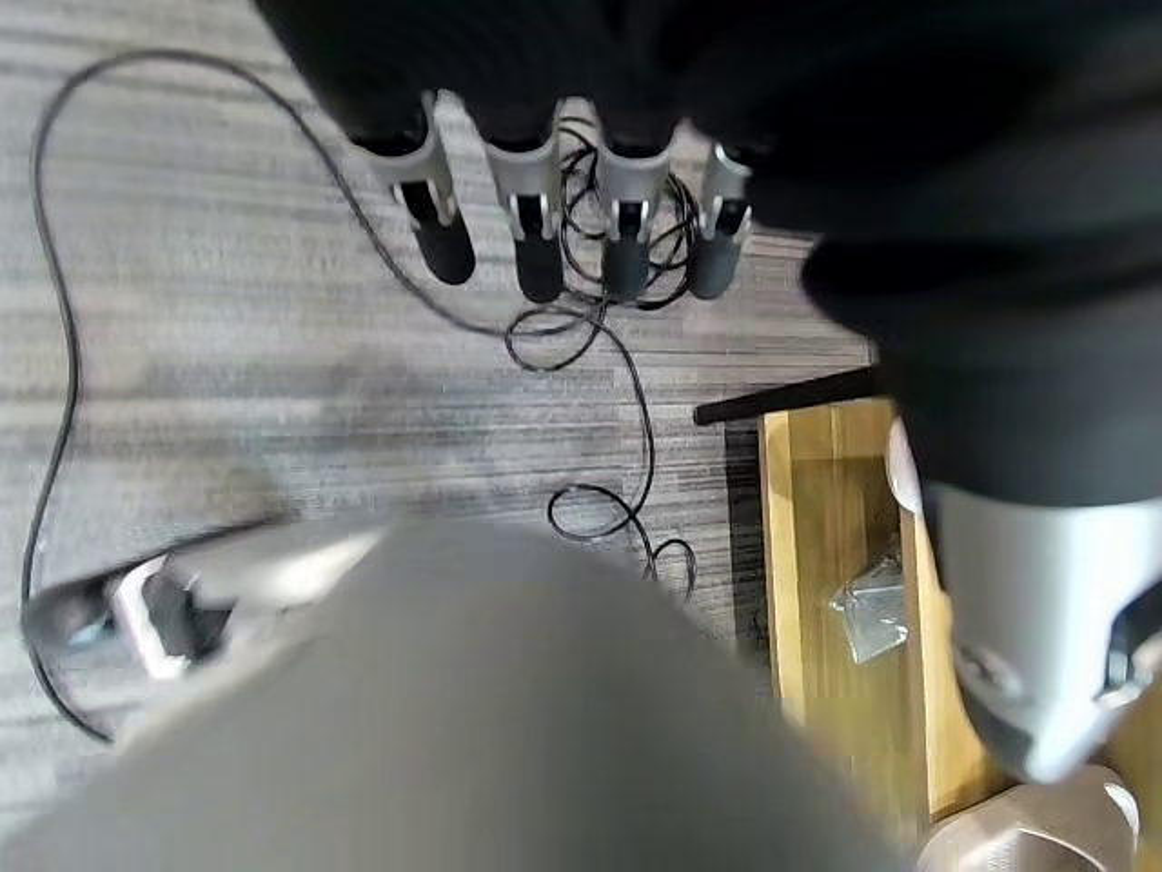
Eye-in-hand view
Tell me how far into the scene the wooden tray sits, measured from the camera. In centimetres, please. 66.0
